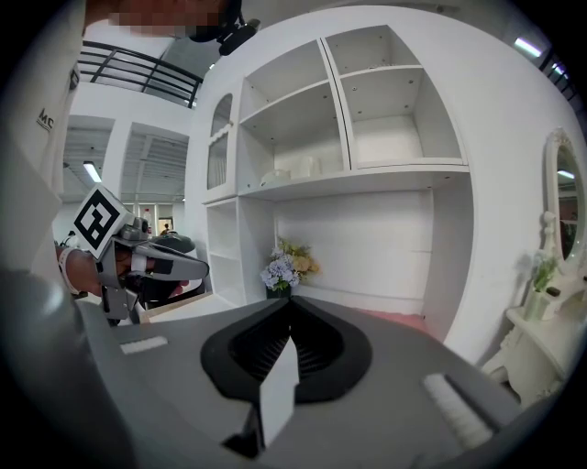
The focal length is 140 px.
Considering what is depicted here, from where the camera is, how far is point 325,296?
2.064 ft

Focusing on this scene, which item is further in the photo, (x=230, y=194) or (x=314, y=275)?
(x=314, y=275)

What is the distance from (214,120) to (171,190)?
14.110 ft

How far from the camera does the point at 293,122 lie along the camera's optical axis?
515mm

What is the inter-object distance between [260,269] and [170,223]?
229.10 inches

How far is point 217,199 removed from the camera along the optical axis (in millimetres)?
585

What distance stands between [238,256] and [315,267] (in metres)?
0.362

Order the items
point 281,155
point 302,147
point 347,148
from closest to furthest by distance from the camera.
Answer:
point 347,148 < point 302,147 < point 281,155

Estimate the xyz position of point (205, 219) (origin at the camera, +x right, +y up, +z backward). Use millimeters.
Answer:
(-474, 68, -675)

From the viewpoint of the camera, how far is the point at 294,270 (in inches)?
23.52

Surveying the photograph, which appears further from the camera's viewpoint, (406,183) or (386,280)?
(386,280)

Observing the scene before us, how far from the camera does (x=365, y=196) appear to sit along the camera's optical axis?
0.527m

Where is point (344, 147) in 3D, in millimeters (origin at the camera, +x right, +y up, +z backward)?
(129, 216, -308)

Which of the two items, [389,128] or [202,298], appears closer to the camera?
[389,128]

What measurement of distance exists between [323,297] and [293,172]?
63.2cm

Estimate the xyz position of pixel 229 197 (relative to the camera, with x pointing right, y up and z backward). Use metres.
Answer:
(-0.273, 0.148, -0.553)

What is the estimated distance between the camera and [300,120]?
50.5cm

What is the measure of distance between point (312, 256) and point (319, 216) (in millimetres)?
193

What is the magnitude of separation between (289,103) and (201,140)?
4.021 feet

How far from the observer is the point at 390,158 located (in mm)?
449

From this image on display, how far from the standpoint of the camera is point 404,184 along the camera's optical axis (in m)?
0.374

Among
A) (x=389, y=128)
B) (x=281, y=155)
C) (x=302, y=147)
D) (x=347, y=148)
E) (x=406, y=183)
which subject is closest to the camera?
(x=347, y=148)

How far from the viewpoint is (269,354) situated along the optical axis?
0.251ft
